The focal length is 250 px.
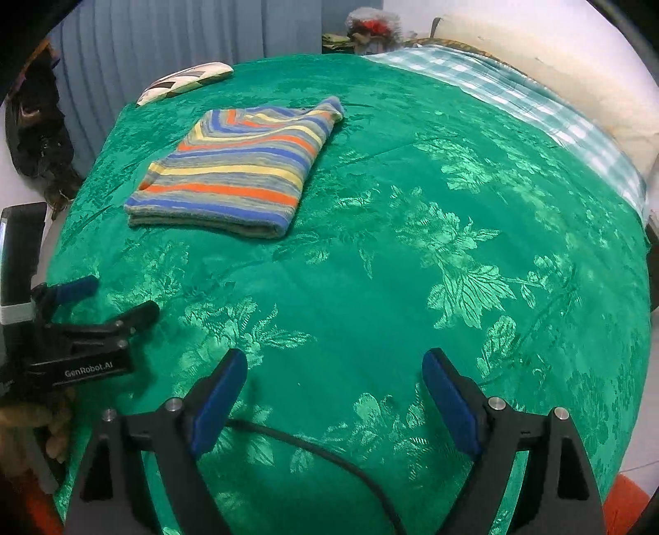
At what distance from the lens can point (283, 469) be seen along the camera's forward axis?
0.09 m

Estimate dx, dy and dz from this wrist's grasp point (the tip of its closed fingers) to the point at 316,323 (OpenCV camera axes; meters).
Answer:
(-0.010, -0.015, 0.009)

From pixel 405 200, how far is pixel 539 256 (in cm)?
13.1

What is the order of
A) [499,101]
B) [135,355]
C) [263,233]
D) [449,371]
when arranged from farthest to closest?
1. [499,101]
2. [263,233]
3. [135,355]
4. [449,371]

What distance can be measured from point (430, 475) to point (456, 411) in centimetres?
4.7

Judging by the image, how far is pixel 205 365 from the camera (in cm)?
12.0

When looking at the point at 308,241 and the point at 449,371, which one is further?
the point at 308,241

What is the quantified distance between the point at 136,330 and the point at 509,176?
0.40 metres

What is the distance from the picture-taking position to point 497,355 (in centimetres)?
12.1

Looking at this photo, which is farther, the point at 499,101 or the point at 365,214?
the point at 499,101

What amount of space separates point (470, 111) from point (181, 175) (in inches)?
24.71

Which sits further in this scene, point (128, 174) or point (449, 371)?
point (128, 174)

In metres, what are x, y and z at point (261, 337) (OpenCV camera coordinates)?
(-0.039, 0.029, 0.131)

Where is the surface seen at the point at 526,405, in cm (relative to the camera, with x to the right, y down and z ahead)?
(10.9, 6.9, 10.1)

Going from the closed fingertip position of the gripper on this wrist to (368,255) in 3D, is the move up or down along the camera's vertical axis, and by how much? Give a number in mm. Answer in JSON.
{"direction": "up", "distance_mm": 55}

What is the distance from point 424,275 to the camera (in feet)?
0.50

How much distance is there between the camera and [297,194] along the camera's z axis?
0.19 meters

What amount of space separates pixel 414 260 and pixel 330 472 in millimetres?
133

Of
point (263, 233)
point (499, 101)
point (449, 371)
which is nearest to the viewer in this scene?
point (449, 371)

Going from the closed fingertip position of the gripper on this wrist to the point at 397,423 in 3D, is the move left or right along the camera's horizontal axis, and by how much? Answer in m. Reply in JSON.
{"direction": "right", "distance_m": 0.029}

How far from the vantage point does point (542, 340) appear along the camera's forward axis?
0.405 ft

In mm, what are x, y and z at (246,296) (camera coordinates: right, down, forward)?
(-52, 7, 146)

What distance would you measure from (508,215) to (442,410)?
0.672ft

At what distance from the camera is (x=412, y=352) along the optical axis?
0.417 feet

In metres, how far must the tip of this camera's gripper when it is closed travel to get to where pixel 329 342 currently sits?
0.007

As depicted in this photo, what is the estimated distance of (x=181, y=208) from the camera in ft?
0.58

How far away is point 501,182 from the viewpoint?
0.24 metres
